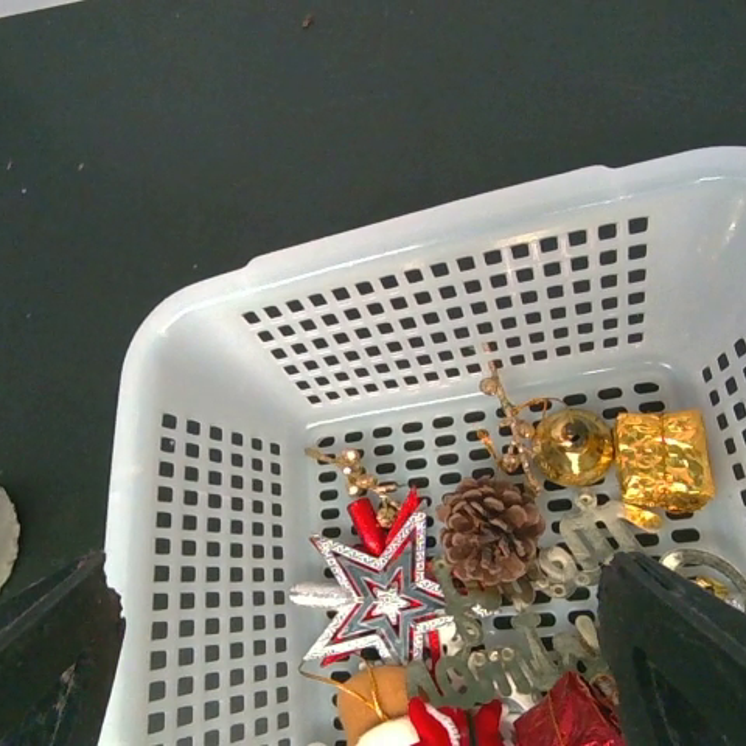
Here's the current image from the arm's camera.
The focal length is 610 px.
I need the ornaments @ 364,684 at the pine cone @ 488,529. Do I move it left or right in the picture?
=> Right
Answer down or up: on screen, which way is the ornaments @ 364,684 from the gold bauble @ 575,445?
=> Down
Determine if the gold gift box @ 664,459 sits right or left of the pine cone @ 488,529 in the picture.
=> Right
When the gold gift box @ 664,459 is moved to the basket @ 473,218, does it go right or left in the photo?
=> Left
